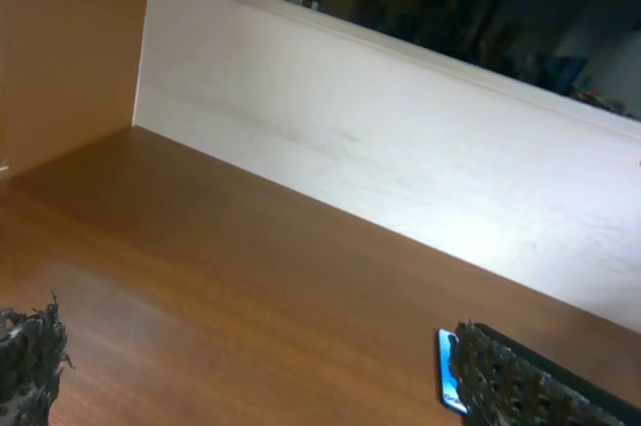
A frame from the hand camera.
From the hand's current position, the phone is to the right.
